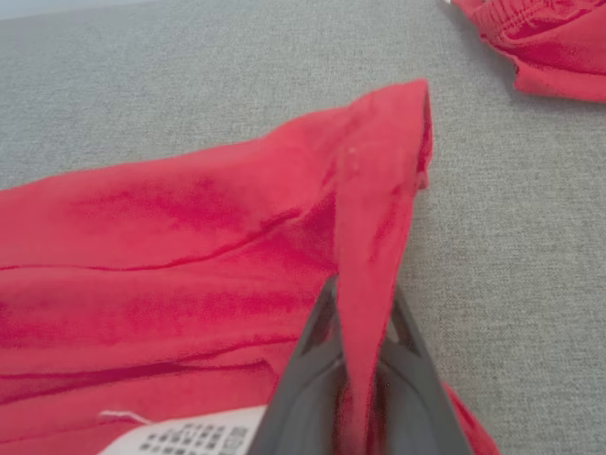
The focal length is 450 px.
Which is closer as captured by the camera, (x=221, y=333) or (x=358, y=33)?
(x=221, y=333)

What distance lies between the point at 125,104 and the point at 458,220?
179 mm

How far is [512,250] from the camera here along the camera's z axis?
6.06 inches

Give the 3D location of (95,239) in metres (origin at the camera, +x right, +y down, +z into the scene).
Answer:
(-0.075, 0.005, 0.177)

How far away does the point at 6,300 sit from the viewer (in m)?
0.157

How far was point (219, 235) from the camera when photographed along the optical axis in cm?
16.6

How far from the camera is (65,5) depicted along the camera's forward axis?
539 mm

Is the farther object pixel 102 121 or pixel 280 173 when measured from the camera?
pixel 102 121

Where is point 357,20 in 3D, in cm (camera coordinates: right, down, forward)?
(3.3, -12.4, 28.2)

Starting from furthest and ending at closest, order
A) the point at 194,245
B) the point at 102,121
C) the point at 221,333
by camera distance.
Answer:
the point at 102,121 → the point at 194,245 → the point at 221,333

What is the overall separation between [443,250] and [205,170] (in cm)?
9.0

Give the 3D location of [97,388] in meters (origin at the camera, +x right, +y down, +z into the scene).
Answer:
(-0.061, 0.048, 0.140)

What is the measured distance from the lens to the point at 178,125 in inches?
9.03

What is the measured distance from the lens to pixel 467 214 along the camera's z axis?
0.549 feet

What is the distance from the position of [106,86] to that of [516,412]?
25.4 centimetres

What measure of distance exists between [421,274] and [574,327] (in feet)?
0.175

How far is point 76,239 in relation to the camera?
7.02 inches

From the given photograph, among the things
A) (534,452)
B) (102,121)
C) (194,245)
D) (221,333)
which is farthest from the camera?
(102,121)

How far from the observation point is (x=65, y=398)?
0.139m

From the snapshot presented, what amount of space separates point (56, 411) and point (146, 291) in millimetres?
42

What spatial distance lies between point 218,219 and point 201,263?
0.69 inches

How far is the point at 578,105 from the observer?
0.648 ft

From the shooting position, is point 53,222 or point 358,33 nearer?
point 53,222
